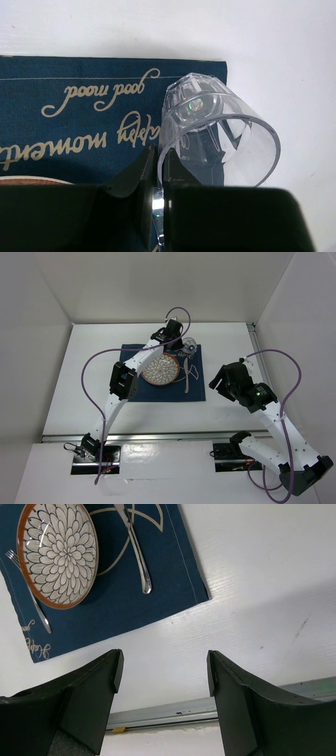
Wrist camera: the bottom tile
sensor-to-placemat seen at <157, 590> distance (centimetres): 35.5
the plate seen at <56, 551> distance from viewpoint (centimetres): 42.5
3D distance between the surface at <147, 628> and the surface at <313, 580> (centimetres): 25.4
